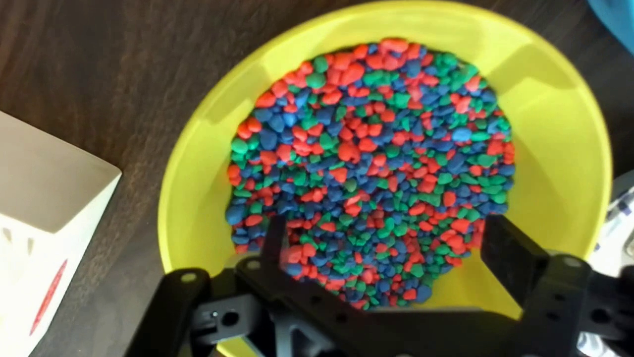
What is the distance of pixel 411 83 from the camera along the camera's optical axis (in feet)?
0.465

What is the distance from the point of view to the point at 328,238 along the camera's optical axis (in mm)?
185

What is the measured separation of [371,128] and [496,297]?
0.102 m

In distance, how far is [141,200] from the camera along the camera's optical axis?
8.02 inches

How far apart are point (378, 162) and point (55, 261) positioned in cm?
14.7

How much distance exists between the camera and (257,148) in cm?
15.5

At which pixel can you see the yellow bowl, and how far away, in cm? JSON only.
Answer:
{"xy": [559, 126], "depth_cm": 13.3}

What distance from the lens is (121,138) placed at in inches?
7.35

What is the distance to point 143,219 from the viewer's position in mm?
210

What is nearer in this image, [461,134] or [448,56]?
[448,56]

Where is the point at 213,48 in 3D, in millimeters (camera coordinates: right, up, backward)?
(-50, 63, -172)

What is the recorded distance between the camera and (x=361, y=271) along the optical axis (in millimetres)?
191

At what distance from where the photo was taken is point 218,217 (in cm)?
17.4

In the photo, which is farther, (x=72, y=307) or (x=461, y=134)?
(x=72, y=307)

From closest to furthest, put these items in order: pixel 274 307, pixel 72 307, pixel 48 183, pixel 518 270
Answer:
1. pixel 274 307
2. pixel 518 270
3. pixel 48 183
4. pixel 72 307

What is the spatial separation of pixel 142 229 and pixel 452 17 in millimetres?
193

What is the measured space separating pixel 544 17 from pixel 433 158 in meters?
0.089

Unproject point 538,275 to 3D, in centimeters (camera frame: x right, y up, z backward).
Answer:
(7.3, -3.2, -12.2)
